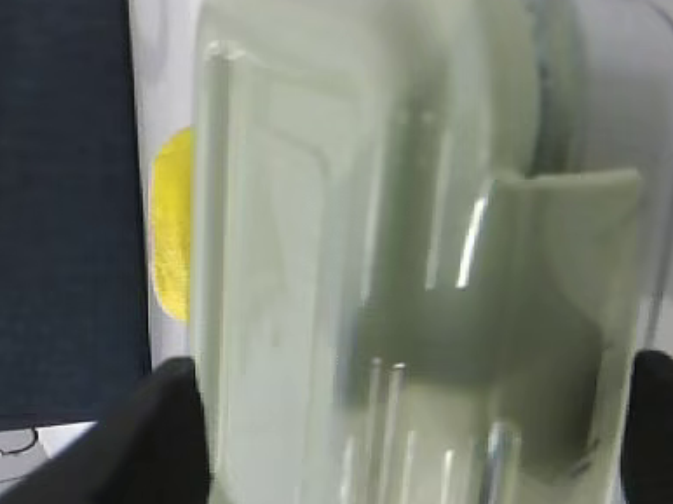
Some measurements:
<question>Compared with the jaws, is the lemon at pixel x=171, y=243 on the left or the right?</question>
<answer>For the lemon at pixel x=171, y=243, it's left.</answer>
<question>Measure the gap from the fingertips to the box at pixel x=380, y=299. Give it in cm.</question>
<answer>Close to 3.0 centimetres.</answer>
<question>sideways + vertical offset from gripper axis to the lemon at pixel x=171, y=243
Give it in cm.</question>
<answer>Move the gripper 6.6 centimetres to the left and 3.2 centimetres down.</answer>
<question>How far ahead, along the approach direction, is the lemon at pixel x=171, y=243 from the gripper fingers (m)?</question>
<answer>Close to 0.126 metres.</answer>
